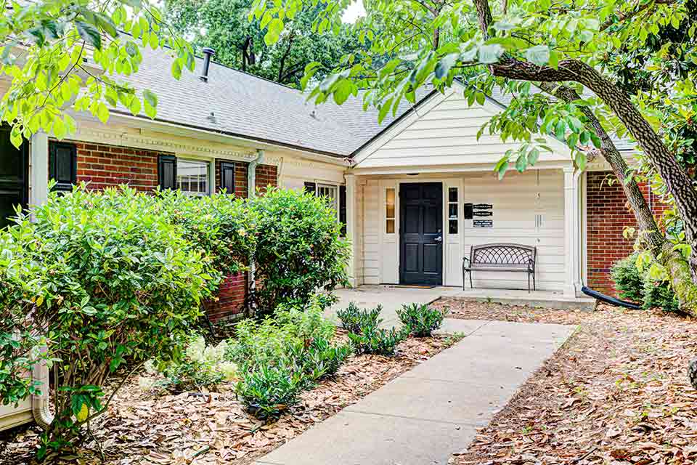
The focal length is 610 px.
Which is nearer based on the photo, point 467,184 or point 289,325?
point 289,325

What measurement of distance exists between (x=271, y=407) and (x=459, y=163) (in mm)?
8182

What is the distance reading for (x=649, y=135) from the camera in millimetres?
3527

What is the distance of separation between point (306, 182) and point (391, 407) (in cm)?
719

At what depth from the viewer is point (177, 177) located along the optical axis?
28.5 ft

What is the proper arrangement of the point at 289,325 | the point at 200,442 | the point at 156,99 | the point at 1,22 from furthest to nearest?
the point at 289,325 > the point at 200,442 > the point at 156,99 > the point at 1,22

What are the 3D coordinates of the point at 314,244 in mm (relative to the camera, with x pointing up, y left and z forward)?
(-163, 468, 8328)

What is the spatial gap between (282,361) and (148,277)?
193 centimetres

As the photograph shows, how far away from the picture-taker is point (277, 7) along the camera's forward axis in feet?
15.4

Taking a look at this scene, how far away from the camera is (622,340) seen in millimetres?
7473

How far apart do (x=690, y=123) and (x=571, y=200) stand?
6.32m

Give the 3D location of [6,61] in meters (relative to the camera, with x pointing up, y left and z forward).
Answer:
(0.73, 1.46, 2.63)

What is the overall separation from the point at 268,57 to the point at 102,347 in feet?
81.7

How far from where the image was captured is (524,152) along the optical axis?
350cm

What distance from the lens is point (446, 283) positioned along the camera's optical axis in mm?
13133

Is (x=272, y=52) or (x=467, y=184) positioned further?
(x=272, y=52)

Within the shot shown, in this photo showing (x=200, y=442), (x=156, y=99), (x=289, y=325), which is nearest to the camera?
(x=156, y=99)

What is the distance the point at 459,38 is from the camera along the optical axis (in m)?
3.35

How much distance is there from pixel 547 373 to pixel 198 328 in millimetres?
3896

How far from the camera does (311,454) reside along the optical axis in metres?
3.98

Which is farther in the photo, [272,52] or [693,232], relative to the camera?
[272,52]

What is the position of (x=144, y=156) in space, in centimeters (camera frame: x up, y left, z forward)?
(97, 260, 783)

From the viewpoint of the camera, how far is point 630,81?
6094 mm
